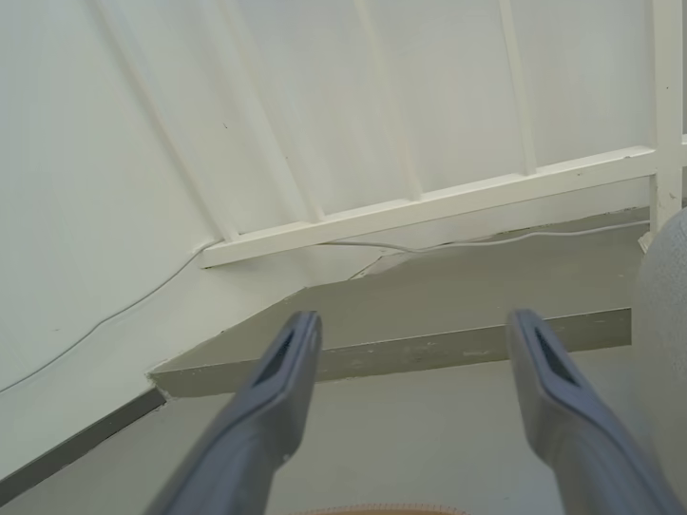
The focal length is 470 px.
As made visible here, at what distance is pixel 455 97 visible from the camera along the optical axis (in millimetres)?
911

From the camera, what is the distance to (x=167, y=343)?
3.204 ft

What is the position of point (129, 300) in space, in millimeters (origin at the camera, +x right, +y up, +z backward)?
(-402, -84, -925)

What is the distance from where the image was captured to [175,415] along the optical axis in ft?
3.110

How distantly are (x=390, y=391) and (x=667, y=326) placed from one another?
19.63 inches

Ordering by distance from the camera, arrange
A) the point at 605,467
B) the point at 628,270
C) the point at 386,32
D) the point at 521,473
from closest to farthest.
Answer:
the point at 605,467 < the point at 521,473 < the point at 628,270 < the point at 386,32

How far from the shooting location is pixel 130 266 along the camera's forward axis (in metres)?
0.911

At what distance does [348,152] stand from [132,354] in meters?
0.602

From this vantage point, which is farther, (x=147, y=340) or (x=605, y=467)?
(x=147, y=340)

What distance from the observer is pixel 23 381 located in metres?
0.873

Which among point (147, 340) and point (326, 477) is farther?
point (147, 340)

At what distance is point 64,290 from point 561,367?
0.951 m

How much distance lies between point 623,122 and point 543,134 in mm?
146

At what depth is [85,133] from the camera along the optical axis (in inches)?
32.97

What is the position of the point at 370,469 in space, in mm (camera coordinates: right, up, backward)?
(38, -305, -650)

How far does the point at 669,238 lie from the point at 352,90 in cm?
71.5

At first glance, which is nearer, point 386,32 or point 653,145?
point 653,145

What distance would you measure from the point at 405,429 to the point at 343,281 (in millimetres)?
424

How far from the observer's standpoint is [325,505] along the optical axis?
0.625 metres

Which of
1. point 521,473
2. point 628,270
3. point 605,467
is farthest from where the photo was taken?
point 628,270

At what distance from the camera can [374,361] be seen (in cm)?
80.7

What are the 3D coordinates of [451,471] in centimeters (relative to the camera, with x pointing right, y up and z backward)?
(14.5, -28.8, -59.5)

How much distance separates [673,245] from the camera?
0.366 metres
